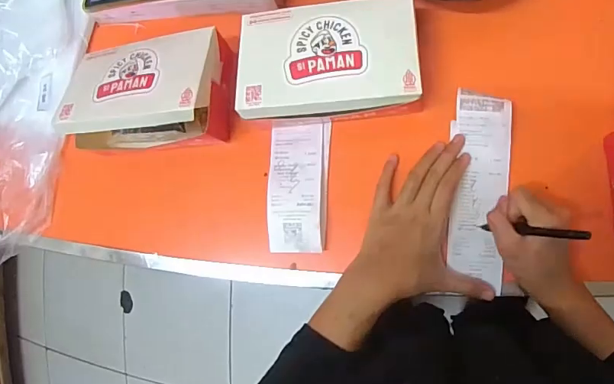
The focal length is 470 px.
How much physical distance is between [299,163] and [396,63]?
0.144m

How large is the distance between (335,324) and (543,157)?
273 millimetres

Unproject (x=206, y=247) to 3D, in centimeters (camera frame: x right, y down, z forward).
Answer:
(-11.3, 6.1, 51.0)

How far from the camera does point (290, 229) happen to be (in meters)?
0.473

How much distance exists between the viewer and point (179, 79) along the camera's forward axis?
0.432 metres

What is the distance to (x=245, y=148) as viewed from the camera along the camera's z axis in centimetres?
50.5

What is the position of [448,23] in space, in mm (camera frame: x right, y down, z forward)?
(149, -186, 476)

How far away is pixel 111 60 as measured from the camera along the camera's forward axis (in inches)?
18.62

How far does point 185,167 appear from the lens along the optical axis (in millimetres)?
513

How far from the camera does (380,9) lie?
0.422 m

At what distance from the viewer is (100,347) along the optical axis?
148.1 centimetres

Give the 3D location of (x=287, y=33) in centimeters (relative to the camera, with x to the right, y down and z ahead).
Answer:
(-2.3, -15.1, 43.7)

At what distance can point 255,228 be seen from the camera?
19.47 inches

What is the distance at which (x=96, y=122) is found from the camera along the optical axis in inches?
16.94
